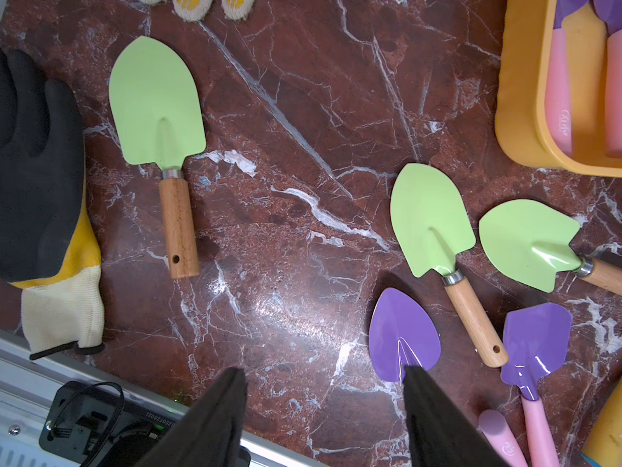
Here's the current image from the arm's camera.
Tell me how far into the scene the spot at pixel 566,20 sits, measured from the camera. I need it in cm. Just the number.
22.2
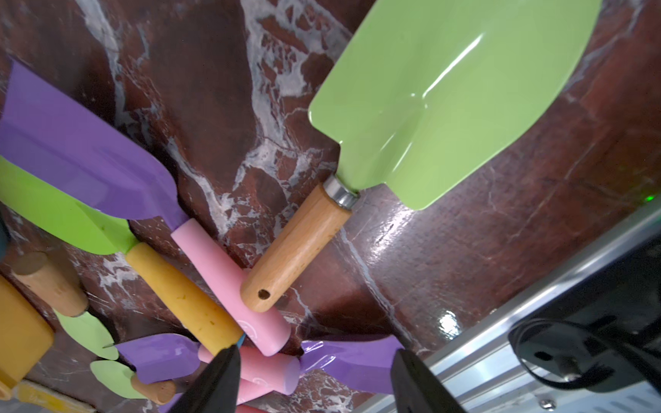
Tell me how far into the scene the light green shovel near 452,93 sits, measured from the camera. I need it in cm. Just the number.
10.5
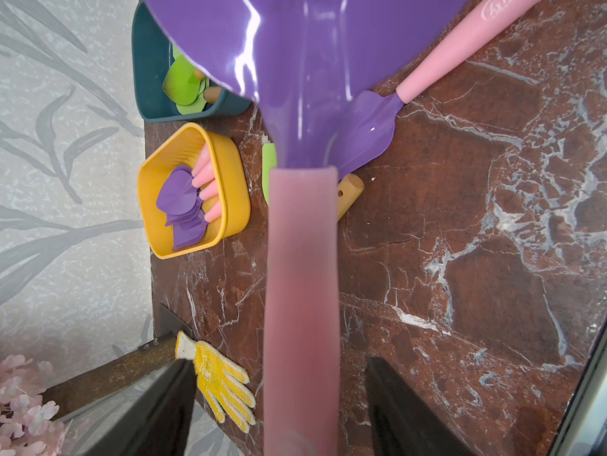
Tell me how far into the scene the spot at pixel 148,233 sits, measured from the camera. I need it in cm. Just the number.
45.6
